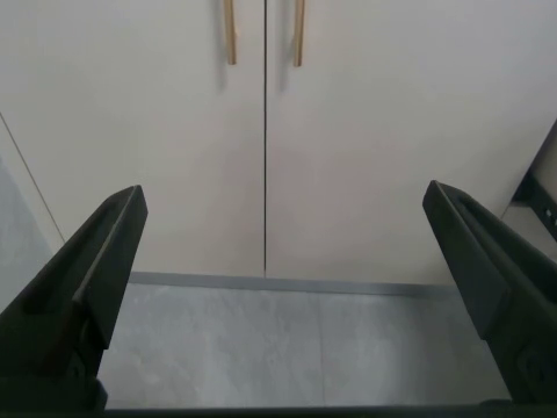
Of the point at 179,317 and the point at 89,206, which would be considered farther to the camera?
the point at 179,317

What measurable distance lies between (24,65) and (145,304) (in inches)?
22.14

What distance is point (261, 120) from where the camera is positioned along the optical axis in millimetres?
543

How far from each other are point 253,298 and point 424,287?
402mm

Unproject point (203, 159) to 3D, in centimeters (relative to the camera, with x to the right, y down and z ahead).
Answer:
(-11.9, -7.7, 59.2)

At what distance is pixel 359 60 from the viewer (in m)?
0.483

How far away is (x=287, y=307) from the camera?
0.873m

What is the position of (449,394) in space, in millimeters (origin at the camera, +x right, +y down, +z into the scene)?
(332, 360, 740)

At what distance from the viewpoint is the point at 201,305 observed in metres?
0.868

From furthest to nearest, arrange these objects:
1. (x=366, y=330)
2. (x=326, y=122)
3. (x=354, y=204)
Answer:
(x=366, y=330), (x=354, y=204), (x=326, y=122)

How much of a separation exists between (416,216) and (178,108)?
17.04 inches

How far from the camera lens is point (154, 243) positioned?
726 millimetres

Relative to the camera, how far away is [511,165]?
58.8 centimetres

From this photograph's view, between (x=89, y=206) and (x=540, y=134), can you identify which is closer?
(x=540, y=134)

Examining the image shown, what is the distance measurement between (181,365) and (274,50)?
24.58 inches

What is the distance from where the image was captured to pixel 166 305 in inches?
34.02

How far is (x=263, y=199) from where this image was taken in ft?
2.122

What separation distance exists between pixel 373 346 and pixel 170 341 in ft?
1.428

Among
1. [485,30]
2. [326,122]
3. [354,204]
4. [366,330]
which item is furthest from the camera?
[366,330]

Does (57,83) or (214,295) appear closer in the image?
(57,83)

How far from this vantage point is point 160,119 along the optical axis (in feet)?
1.778

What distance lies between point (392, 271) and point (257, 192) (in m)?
0.338

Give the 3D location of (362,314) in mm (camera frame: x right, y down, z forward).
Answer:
(190, 240, 868)
